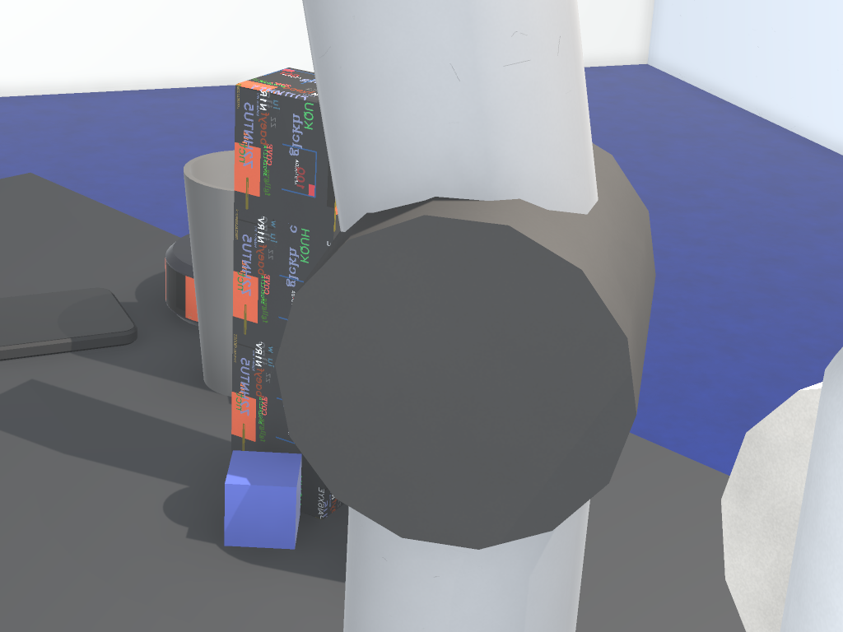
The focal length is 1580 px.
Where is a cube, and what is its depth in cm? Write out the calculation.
Position in the image: (263, 499)
Endpoints: (260, 546), (264, 452)
Apparent size = √((264 - 260)² + (546 - 452)²) = 94 px
Real size ≈ 4.1 cm
Depth = focal length · real size / apparent size = 1580 · 4.1 / 94 = 68.9 cm
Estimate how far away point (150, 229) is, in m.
1.023
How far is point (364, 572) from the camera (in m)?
0.450
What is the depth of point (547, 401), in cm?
39.1
